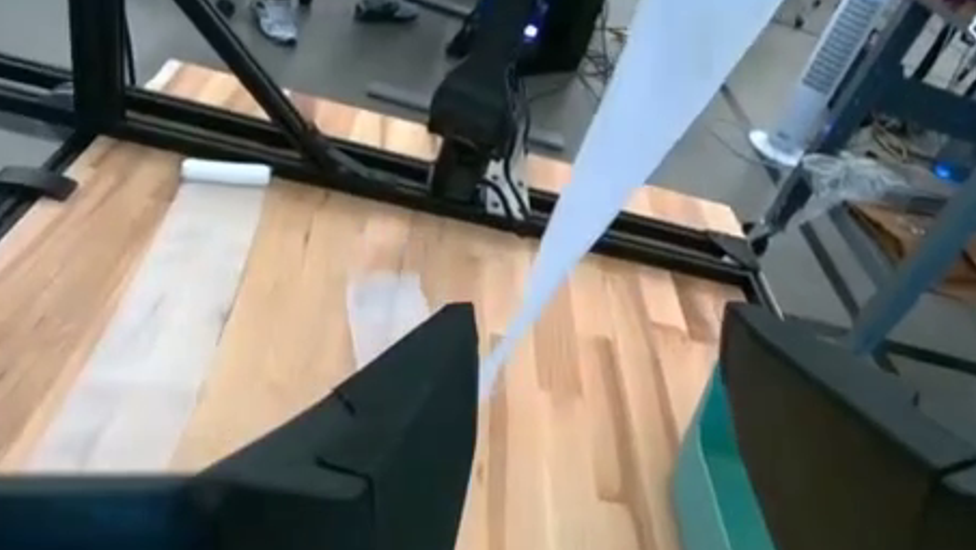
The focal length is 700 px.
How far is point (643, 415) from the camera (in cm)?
62.5
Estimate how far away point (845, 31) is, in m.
2.711
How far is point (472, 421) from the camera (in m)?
0.099
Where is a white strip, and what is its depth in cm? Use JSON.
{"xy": [117, 428], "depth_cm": 46.1}
